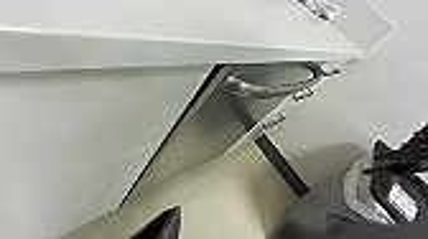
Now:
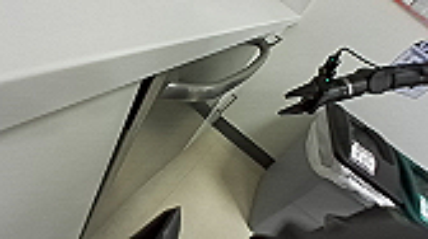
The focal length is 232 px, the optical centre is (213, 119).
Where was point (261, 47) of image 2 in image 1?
[315, 72]
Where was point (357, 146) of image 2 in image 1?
[400, 190]
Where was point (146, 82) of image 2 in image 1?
[214, 72]
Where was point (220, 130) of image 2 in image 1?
[261, 148]
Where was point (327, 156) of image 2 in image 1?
[363, 192]
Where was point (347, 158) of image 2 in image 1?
[383, 197]
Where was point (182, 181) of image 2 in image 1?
[215, 183]
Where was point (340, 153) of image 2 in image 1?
[377, 192]
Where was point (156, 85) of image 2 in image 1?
[221, 75]
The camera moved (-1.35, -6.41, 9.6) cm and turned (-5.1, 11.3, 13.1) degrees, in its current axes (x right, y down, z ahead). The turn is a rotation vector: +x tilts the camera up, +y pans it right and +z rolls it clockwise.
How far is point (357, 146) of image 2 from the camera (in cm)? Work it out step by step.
Match in image 1: (400, 190)
Lens distortion: small
Corrected for the turn = (400, 190) rotated by (5.1, -11.3, -13.1) degrees = (339, 128)
Parallax in x = 339 - 357 = -18 px
Pixels from centre = 339 - 213 = 126 px
Depth = (focal length · move right - pixels from centre · move ahead) / parallax = (232 · (-1.35) - 126 · 9.6) / (-18) = (-313.2 - 1209.6) / (-18) = -1522.8 / (-18) = 84.6 cm
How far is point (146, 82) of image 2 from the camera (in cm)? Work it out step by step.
Match in image 1: (214, 72)
Lens distortion: small
Corrected for the turn = (214, 72) rotated by (5.1, -11.3, -13.1) degrees = (154, 55)
Parallax in y = 55 - 82 = -27 px
Pixels from centre = 55 - 119 = -64 px
Depth = (focal length · move down - pixels from centre · move ahead) / parallax = (232 · (-6.41) - (-64) · 9.6) / (-27) = (-1487.12 - (-614.4)) / (-27) = -872.72 / (-27) = 32.3 cm
